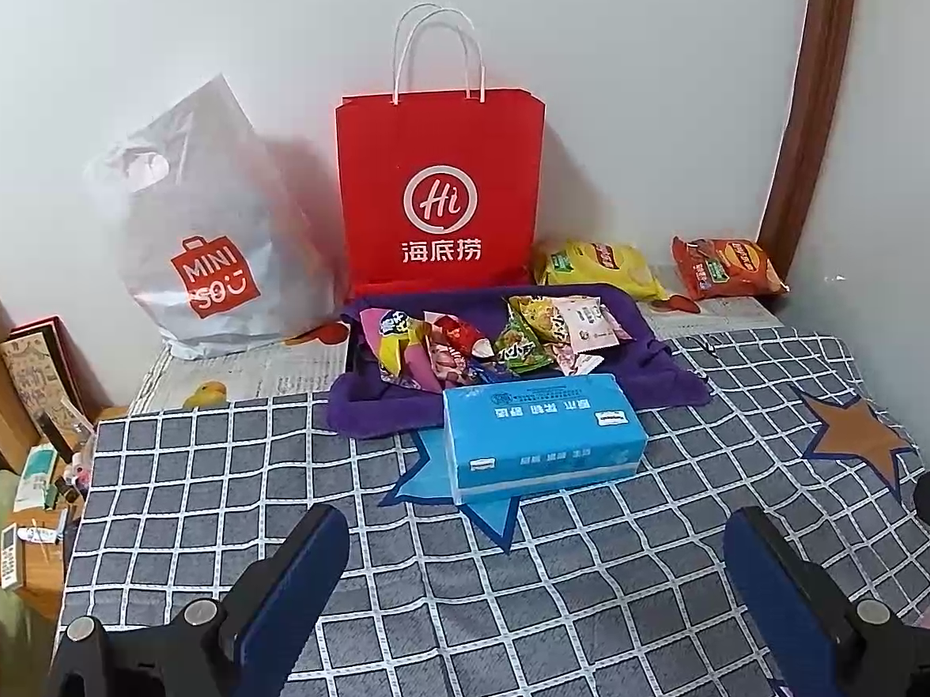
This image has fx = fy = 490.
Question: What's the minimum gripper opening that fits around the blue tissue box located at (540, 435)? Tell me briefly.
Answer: About 90 mm across.

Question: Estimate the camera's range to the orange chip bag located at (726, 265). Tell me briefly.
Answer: The camera is 716 mm from the orange chip bag located at (726, 265).

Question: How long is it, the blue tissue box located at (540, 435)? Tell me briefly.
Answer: Roughly 155 mm.

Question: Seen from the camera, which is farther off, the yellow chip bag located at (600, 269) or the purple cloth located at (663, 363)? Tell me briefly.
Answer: My answer is the yellow chip bag.

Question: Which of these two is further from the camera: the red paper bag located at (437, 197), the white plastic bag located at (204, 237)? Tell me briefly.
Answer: The red paper bag, I'd say.

